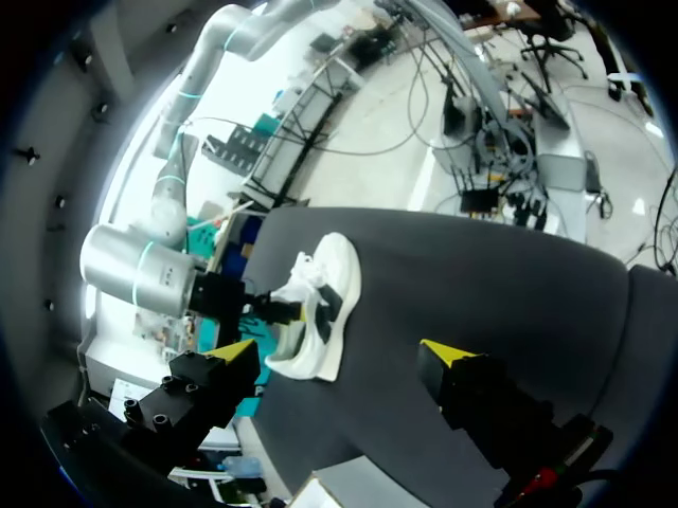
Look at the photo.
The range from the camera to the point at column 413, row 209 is 4.5 feet.
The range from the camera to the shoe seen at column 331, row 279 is 1.3 feet.
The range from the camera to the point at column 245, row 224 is 9.2 feet.
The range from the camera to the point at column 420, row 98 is 5.6 feet.
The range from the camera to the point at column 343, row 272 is 1.3 feet.
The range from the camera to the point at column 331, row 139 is 9.4 feet.
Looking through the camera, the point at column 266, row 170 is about 10.0 feet away.
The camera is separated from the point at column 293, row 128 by 10.1 feet.
